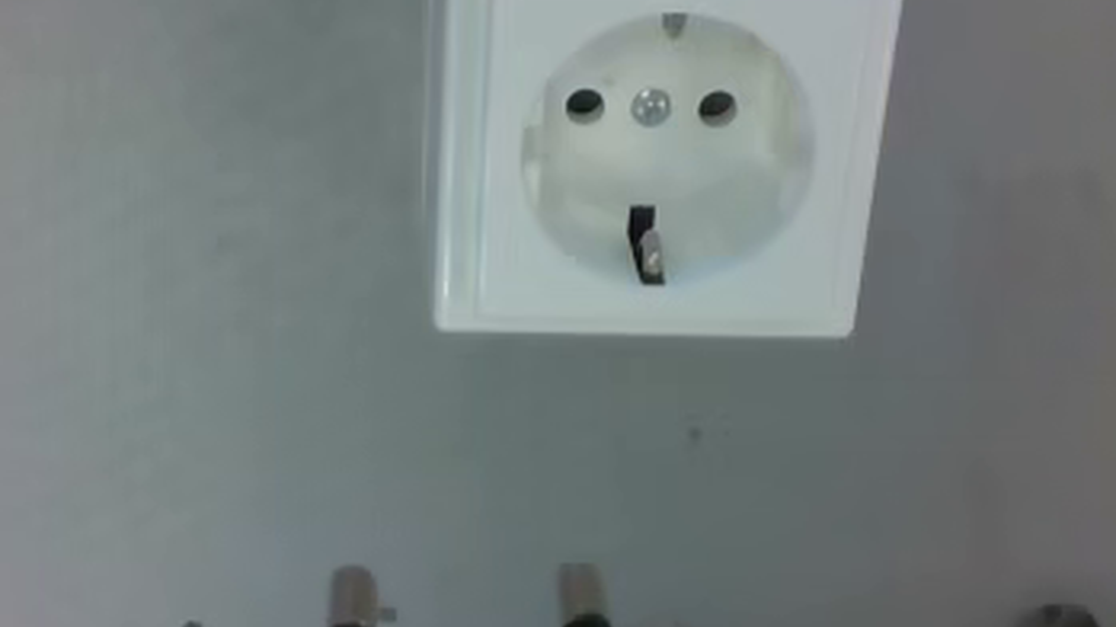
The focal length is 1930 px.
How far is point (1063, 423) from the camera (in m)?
0.333
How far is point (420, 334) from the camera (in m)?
0.324
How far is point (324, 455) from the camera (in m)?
0.334
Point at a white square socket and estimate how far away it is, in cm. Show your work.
Position in the image: (666, 4)
Edges: (437, 78), (887, 88)
Span in the image = sqrt((887 - 437)**2 + (88 - 78)**2) = 450 px
True span ~ 5.8 cm
Depth = focal length * true span / span in the image = 1930 * 5.8 / 450 = 24.9 cm
